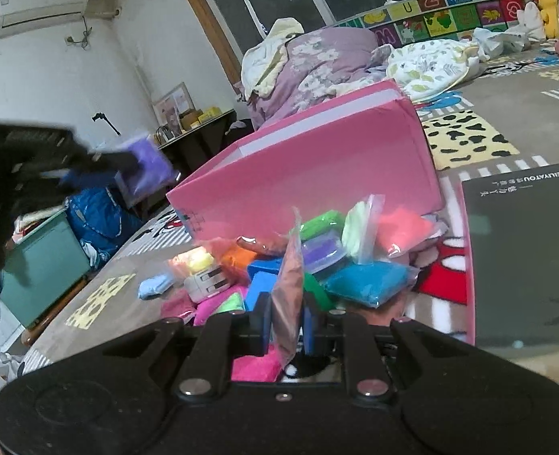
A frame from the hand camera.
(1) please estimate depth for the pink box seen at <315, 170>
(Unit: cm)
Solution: 25.3 cm
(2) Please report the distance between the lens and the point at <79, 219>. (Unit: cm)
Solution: 108.8 cm
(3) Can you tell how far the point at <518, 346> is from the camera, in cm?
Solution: 8.7 cm
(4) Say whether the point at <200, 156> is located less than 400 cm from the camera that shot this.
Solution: yes
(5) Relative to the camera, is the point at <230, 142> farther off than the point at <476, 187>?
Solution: yes
